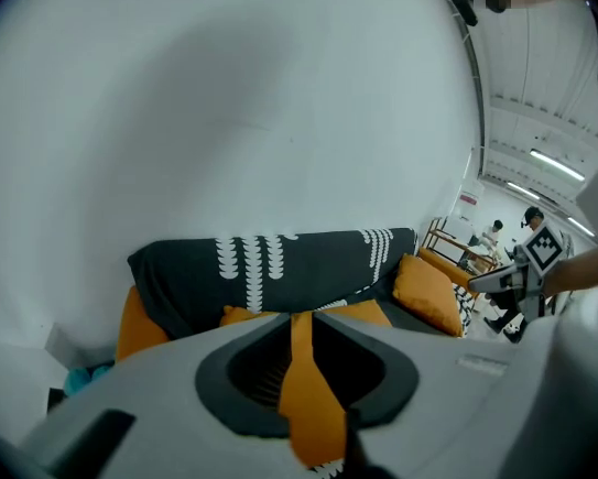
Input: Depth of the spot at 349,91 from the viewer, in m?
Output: 0.387 metres.
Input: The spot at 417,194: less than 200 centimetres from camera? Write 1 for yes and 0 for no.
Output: 1
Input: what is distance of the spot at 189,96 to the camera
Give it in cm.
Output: 22.2 centimetres.
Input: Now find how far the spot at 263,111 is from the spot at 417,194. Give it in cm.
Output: 112.8 centimetres.
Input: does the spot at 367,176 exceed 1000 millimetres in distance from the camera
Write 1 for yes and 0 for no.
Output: 0
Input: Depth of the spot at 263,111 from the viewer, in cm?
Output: 31.4 centimetres.
